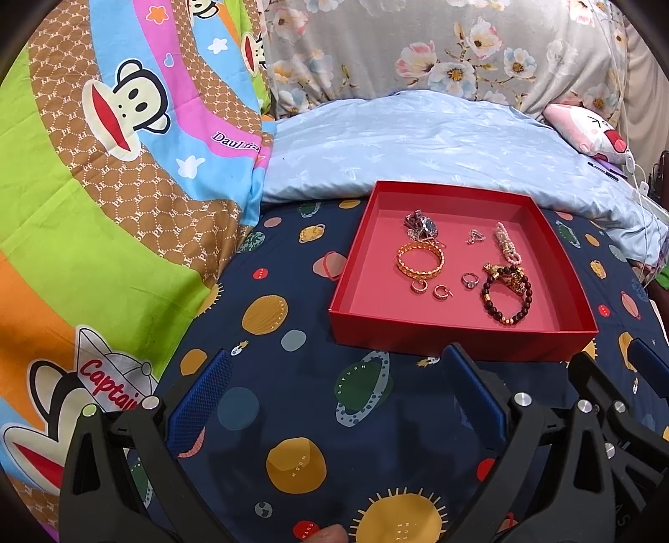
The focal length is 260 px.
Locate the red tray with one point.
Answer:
(455, 338)

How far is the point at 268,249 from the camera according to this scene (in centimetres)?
35.2

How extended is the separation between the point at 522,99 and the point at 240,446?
1.413 metres

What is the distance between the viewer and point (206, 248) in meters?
0.318

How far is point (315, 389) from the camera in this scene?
0.196 m

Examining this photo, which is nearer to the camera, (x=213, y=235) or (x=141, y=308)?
(x=141, y=308)

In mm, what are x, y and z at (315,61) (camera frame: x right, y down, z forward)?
(-79, -876, 809)

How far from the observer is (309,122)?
75.0 centimetres

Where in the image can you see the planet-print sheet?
[292, 376]

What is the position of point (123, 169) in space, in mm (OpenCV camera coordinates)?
(-307, -148, 258)

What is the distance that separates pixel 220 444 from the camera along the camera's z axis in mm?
162

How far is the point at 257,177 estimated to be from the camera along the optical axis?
0.417m

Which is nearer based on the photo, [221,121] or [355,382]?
[355,382]

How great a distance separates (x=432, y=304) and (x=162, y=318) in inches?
11.29

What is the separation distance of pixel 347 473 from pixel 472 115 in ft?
3.489

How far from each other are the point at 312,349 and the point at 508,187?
1.279ft

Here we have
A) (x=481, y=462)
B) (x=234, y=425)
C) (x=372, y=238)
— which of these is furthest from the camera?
(x=372, y=238)

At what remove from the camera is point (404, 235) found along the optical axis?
32.8 centimetres

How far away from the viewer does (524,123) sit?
724 mm
